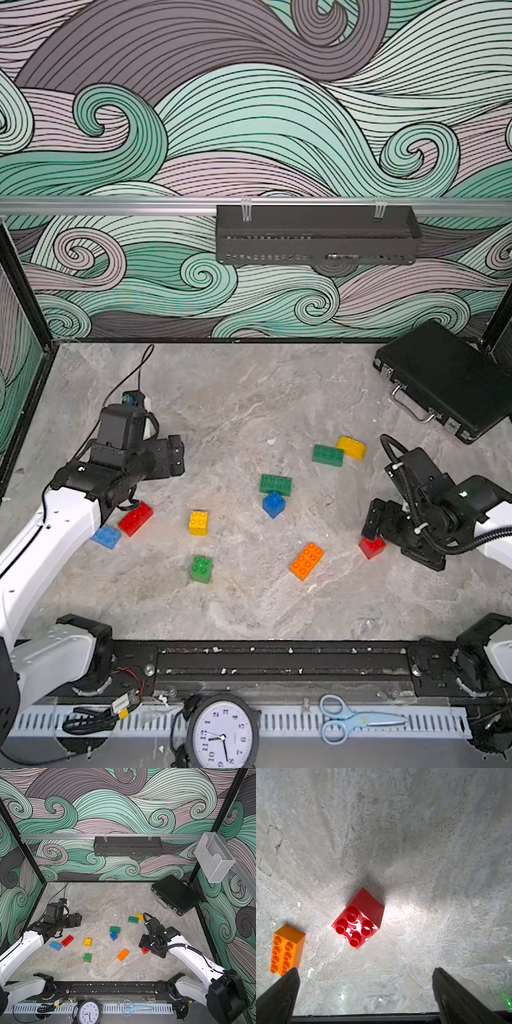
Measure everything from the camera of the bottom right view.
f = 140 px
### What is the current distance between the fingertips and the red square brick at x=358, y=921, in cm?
4

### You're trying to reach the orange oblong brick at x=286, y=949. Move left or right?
left

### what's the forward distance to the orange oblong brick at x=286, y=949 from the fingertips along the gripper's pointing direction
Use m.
0.07

